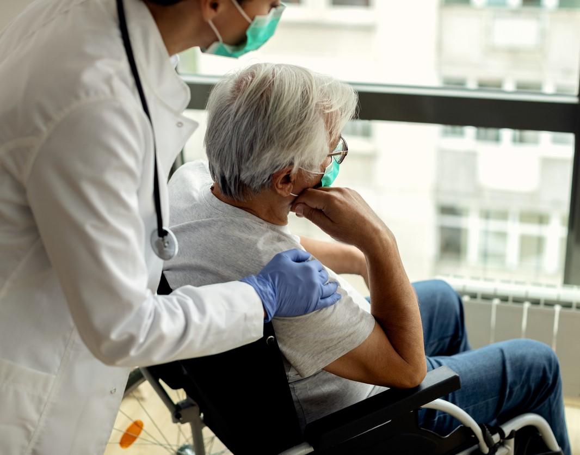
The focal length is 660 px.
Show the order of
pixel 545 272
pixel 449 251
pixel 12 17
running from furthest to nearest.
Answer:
1. pixel 449 251
2. pixel 545 272
3. pixel 12 17

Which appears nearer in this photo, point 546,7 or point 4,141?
point 4,141

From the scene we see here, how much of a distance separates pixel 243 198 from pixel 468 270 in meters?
1.75

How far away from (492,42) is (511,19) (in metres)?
0.10

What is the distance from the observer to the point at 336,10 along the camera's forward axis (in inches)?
93.1

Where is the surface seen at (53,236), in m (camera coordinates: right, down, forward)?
(-0.34, 0.01, 0.96)

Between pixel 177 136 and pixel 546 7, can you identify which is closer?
pixel 177 136

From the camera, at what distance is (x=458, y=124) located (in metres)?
2.13

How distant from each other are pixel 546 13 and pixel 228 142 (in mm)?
1376

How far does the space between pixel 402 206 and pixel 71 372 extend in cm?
221

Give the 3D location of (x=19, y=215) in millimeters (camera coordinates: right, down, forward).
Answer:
(-425, -18, 1040)

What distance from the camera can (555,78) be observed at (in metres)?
2.19

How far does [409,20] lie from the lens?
2.29 metres

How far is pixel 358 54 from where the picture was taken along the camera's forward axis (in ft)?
7.80

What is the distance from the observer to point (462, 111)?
2113 millimetres

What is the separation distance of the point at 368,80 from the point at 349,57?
13 cm

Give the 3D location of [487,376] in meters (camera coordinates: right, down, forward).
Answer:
(0.48, 0.36, 1.61)

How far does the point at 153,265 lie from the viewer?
1.17 m

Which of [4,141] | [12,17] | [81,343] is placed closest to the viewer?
[4,141]

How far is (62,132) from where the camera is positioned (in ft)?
3.08

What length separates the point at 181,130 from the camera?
112 centimetres

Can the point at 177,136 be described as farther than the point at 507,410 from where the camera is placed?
No

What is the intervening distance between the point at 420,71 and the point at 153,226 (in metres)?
1.47
